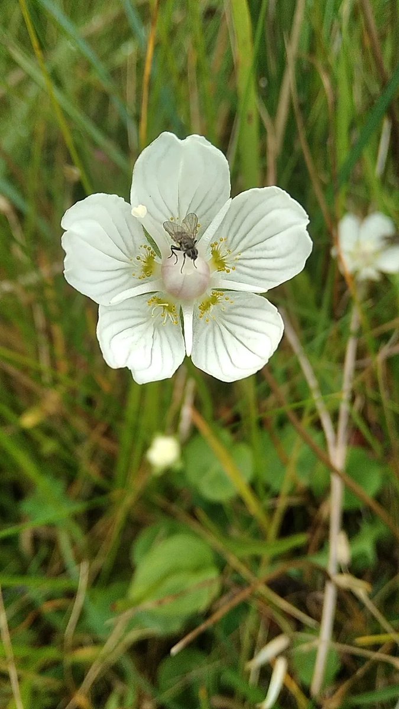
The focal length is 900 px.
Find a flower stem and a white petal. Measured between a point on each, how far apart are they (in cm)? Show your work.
Flower stem: pixel (336, 508), depth: about 13.7 cm
White petal: pixel (179, 182), depth: about 10.6 cm
Gap across the image: about 5.0 cm
Depth gap = 13.7 - 10.6 = 3.1 cm
Distance = sqrt(gap across the image^2 + depth gap^2) = sqrt(5.0^2 + 3.1^2) = 5.9 cm
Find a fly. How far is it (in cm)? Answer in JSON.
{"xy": [184, 237], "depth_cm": 10.6}
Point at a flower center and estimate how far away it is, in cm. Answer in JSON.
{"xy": [184, 276], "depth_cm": 11.1}
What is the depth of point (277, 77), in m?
0.129
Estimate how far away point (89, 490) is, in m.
0.158
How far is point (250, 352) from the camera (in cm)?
10.7
